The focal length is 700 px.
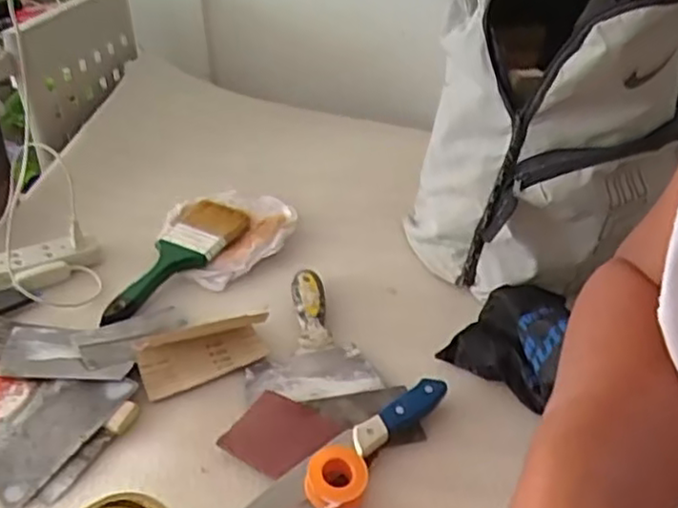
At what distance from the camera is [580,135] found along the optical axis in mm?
629

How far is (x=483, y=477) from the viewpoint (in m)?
0.59

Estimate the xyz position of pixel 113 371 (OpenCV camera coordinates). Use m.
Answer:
(-0.213, 0.111, 0.663)

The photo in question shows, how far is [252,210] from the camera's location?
0.90m

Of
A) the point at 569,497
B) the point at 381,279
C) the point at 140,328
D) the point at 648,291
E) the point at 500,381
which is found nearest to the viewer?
the point at 569,497

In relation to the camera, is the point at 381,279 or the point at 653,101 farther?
the point at 381,279

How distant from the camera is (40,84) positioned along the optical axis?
99.8 cm

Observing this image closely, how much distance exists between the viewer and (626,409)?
0.31m

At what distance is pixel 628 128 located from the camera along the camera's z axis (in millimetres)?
632

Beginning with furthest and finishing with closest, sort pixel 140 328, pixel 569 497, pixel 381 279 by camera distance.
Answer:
pixel 381 279, pixel 140 328, pixel 569 497

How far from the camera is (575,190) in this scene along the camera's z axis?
646mm

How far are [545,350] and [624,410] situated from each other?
293mm

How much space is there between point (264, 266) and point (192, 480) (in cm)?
29.0

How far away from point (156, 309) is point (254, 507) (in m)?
0.28

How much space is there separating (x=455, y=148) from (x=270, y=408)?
0.33m

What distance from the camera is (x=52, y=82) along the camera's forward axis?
1.00 m

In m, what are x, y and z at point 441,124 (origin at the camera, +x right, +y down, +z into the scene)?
(0.110, -0.139, 0.743)

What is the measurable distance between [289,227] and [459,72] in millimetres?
284

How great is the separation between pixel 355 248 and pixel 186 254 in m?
0.21

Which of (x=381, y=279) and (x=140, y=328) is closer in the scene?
(x=140, y=328)

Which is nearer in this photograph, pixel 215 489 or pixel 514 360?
pixel 215 489

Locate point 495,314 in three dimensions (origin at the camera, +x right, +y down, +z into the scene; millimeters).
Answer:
(163, 63, 728)

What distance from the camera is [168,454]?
1.976 ft
